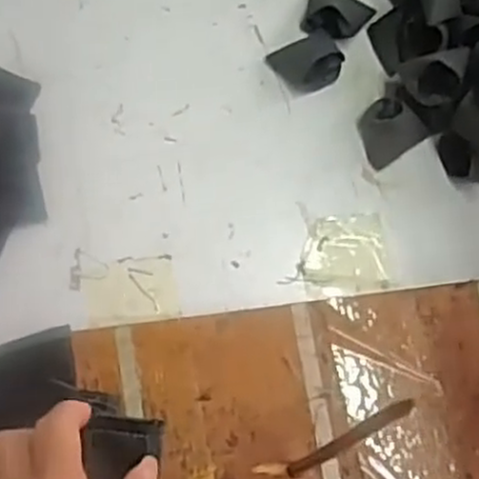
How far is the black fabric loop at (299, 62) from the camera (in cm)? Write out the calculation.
Edge pixels: (275, 74), (336, 43)
True size ≈ 4.4 cm
Size in pixels = √((336 − 275)² + (74 − 43)²) = 68 px
Focal length ≈ 760 px
Distance = focal length × true size ÷ size in pixels = 760 × 4.4 ÷ 68 = 49.2 cm
